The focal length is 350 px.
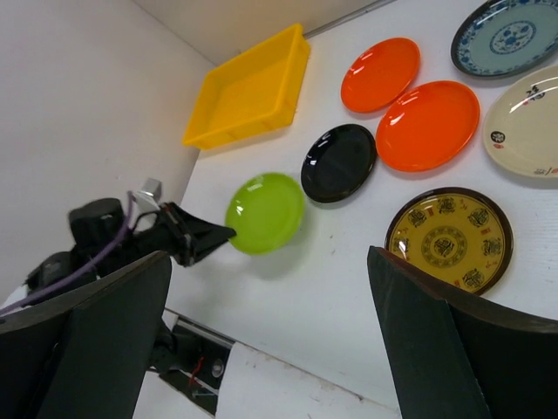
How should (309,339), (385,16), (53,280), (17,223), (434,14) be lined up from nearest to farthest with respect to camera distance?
(53,280)
(309,339)
(434,14)
(385,16)
(17,223)

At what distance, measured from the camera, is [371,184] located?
1.793ft

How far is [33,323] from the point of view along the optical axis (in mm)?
73

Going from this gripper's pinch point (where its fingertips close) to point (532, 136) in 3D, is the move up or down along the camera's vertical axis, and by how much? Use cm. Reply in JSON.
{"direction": "up", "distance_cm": 11.0}

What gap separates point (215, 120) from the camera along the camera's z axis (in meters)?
0.99

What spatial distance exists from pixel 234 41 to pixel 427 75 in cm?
60.1

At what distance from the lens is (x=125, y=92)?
0.89m

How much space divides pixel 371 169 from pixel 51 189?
693 mm

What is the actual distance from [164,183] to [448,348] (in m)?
0.95

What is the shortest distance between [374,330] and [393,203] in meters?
0.18

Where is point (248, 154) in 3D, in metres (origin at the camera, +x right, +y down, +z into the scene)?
(-0.075, -0.136, 0.811)

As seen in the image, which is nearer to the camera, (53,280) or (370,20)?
(53,280)

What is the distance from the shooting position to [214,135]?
862mm

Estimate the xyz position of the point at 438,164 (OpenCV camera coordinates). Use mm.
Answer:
(217, -65, 469)

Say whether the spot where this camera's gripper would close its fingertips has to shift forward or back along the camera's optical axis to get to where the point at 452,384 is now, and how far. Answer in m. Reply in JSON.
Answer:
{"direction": "back", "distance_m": 0.072}

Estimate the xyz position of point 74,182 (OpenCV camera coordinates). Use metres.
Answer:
(-0.481, -0.070, 0.797)

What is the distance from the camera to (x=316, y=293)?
1.776 ft

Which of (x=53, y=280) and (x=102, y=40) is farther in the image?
(x=102, y=40)

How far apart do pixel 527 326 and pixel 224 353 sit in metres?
0.62

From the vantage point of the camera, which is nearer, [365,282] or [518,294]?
[518,294]

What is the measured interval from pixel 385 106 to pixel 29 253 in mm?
781

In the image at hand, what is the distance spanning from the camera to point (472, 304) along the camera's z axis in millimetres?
83

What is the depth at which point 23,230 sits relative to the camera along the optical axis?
725 mm

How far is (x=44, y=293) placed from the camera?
428 mm

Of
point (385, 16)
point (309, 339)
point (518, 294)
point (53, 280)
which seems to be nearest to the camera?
point (518, 294)

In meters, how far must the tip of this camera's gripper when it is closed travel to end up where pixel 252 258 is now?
0.53

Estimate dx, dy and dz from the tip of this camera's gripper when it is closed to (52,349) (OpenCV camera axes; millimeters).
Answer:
(-44, 10, -76)
